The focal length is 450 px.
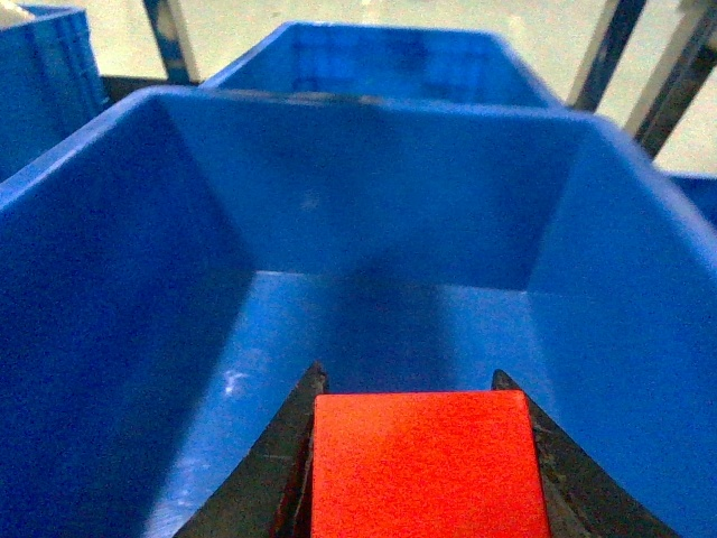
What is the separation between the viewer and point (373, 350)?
379 millimetres

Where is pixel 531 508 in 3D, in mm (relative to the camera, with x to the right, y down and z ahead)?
(25, 34, 67)

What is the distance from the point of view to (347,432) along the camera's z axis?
0.233 feet

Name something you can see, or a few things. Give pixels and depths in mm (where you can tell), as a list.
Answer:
- magnetic block (422, 466): 67 mm
- deep blue crate (371, 192)

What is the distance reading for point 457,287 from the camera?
1.428 ft

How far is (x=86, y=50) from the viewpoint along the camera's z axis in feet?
2.274

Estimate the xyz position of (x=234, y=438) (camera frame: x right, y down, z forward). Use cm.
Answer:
(-9.3, 11.1, 31.6)

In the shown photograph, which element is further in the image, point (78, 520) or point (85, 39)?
point (85, 39)

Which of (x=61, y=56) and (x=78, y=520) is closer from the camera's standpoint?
(x=78, y=520)

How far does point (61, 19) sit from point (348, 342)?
65.9cm

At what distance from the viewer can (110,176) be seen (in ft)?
0.956

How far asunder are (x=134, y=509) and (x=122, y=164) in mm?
224

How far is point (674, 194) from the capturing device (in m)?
0.247

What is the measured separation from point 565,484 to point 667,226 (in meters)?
0.214

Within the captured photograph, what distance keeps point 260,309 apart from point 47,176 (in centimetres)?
20.1

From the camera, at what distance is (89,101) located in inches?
28.24

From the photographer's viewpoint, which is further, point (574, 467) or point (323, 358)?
point (323, 358)

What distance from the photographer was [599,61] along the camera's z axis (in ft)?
2.222
